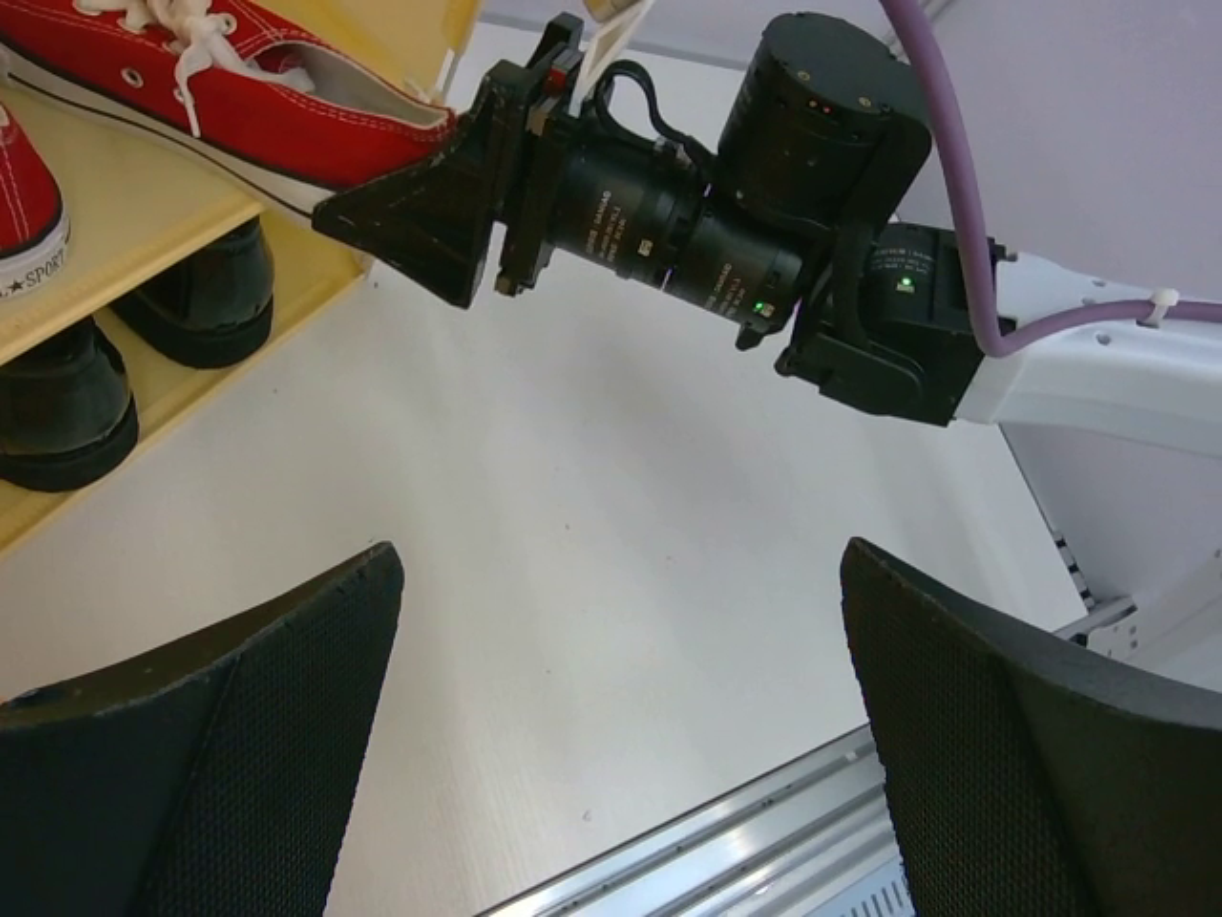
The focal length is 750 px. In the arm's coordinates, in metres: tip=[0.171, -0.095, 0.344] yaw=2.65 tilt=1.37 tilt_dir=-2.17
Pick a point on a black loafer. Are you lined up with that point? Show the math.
Black loafer: pixel (201, 314)
Going straight down, the gripper lands at: (351, 735)
Error right in the image: about -0.121 m
Error up in the image: about 0.212 m
Image right, in the arm's axes = (cos(yaw), sin(yaw)) = (cos(2.65), sin(2.65)) = (-0.882, 0.472)
Image up, in the arm's axes = (-sin(yaw), cos(yaw)) = (-0.472, -0.882)
Move = error right * image right + error up * image up = -0.121 * (-0.882, 0.472) + 0.212 * (-0.472, -0.882) = (0.007, -0.244) m
Goal = tip + move = (0.171, -0.095) + (0.007, -0.244) = (0.178, -0.339) m
Length of the move = sqrt(0.007^2 + (-0.244)^2) = 0.244 m
Lined up (within 0.02 m)? 0.244 >= 0.02, so no
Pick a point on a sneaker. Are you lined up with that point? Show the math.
Sneaker: pixel (31, 205)
Going straight down, the gripper lands at: (351, 735)
Error right in the image: about -0.164 m
Error up in the image: about 0.155 m
Image right, in the arm's axes = (cos(yaw), sin(yaw)) = (cos(2.65), sin(2.65)) = (-0.882, 0.472)
Image up, in the arm's axes = (-sin(yaw), cos(yaw)) = (-0.472, -0.882)
Move = error right * image right + error up * image up = -0.164 * (-0.882, 0.472) + 0.155 * (-0.472, -0.882) = (0.071, -0.214) m
Goal = tip + move = (0.171, -0.095) + (0.071, -0.214) = (0.242, -0.309) m
Length of the move = sqrt(0.071^2 + (-0.214)^2) = 0.225 m
Lined up (within 0.02 m)? 0.225 >= 0.02, so no
